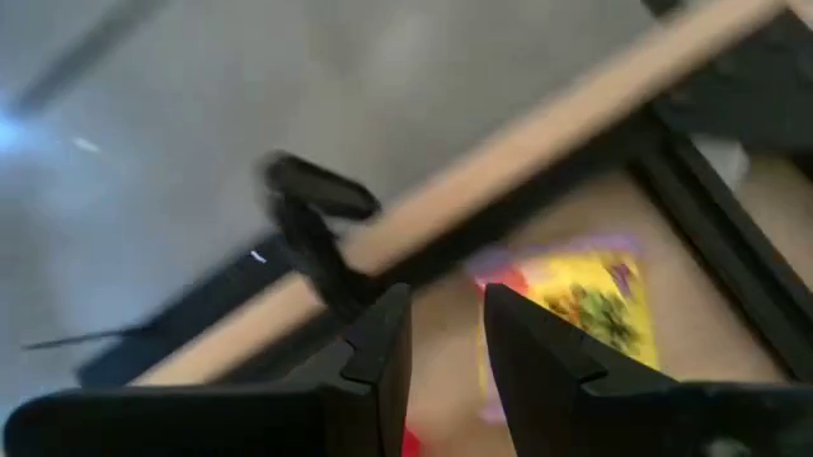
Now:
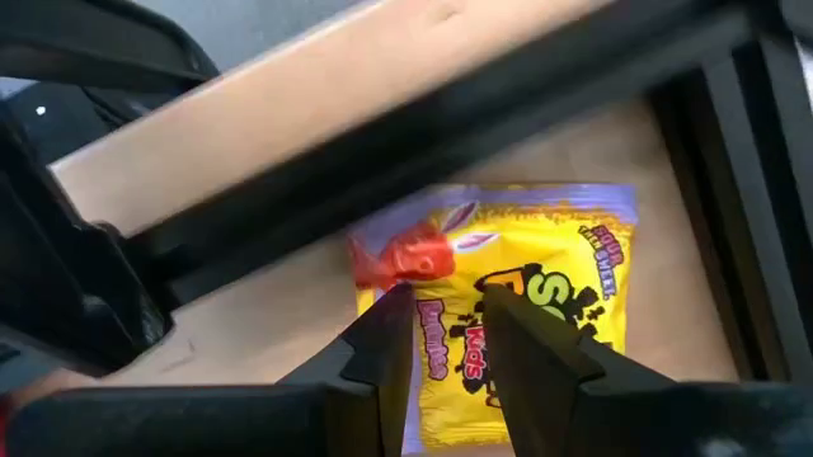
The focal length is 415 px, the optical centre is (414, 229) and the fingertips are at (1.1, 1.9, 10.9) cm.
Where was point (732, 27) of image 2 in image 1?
[649, 134]
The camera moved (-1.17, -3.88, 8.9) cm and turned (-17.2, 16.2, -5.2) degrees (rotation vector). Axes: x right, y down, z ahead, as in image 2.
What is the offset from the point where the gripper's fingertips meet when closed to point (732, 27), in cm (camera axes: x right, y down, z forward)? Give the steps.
Same point in image 1: (649, 134)
Lens distortion: small
Corrected for the turn = (649, 134) rotated by (17.2, -16.2, 5.2) degrees = (541, 26)
Parallax in x = 541 - 732 = -191 px
Pixels from centre = 541 - 414 = 127 px
Depth = (focal length · move right - pixels from centre · move ahead) / parallax = (415 · (-1.17) - 127 · 8.9) / (-191) = (-485.55 - 1130.3) / (-191) = -1615.85 / (-191) = 8.5 cm
Right of the camera = (x - centre x) · depth / focal length = (732 - 414) · 8.5 / 415 = 6.5 cm
Down from the camera = (y - centre y) · depth / focal length = (27 - 229) · 8.5 / 415 = -4.1 cm
From the fingertips = (right, down, depth) - fingertips = (6.5, -4.1, 8.5) - (1.1, 1.9, 10.9) = (5.4, -6.0, -2.4) cm
Would closing now pinch that exact spot? no
